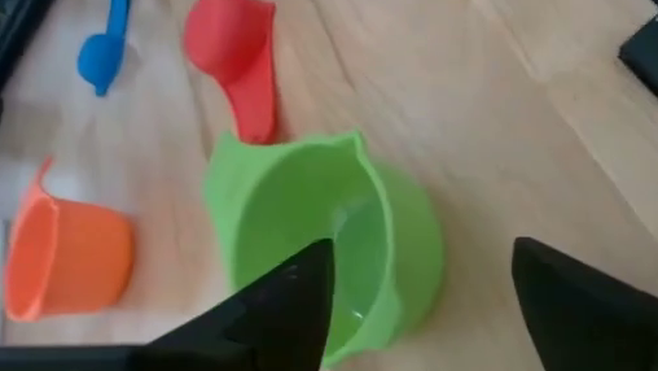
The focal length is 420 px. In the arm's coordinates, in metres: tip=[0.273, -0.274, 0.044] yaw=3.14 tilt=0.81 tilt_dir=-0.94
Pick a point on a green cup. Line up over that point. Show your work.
Green cup: pixel (298, 192)
Spot straight below the gripper: (495, 275)
Gap right in the image ≈ -0.070 m
Gap up in the image ≈ 0.035 m
Image right, in the arm's axes = (cos(yaw), sin(yaw)) = (cos(3.14), sin(3.14)) = (-1.000, 0.002)
Image up, in the arm's axes = (-sin(yaw), cos(yaw)) = (-0.002, -1.000)
Move = gap right × image right + gap up × image up = -0.070 × (-1.000, 0.002) + 0.035 × (-0.002, -1.000) = (0.070, -0.035) m
New position = tip + move = (0.273, -0.274) + (0.070, -0.035) = (0.343, -0.309) m
Distance to move = √(0.070² + (-0.035)²) = 0.078 m
Lined up already (within 0.02 m)? 0.078 ≥ 0.02, so no
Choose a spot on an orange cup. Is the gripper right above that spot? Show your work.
Orange cup: pixel (70, 249)
Spot straight below the gripper: (495, 275)
Gap right in the image ≈ -0.269 m
Gap up in the image ≈ 0.026 m
Image right, in the arm's axes = (cos(yaw), sin(yaw)) = (cos(3.14), sin(3.14)) = (-1.000, 0.002)
Image up, in the arm's axes = (-sin(yaw), cos(yaw)) = (-0.002, -1.000)
Move = gap right × image right + gap up × image up = -0.269 × (-1.000, 0.002) + 0.026 × (-0.002, -1.000) = (0.269, -0.027) m
New position = tip + move = (0.273, -0.274) + (0.269, -0.027) = (0.542, -0.301) m
Distance to move = √(0.269² + (-0.027)²) = 0.270 m
Lined up (within 0.02 m)? 0.270 ≥ 0.02, so no
